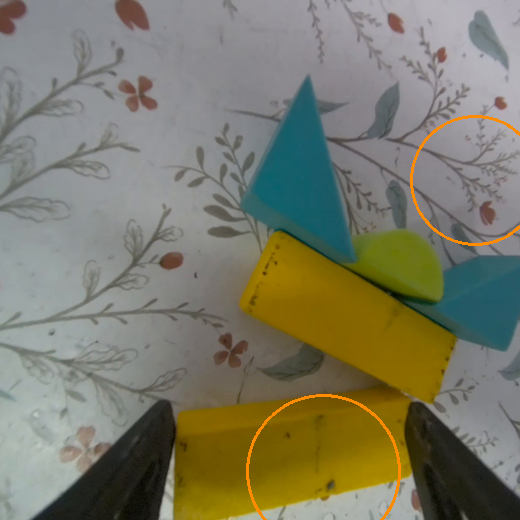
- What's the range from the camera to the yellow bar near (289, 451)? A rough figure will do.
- approx. 10 cm
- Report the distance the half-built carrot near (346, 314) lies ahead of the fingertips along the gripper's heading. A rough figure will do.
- approx. 3 cm
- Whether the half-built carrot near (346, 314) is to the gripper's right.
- yes
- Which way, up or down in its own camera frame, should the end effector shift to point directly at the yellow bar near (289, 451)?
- down
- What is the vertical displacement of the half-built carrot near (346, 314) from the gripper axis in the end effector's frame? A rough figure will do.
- 2 cm up
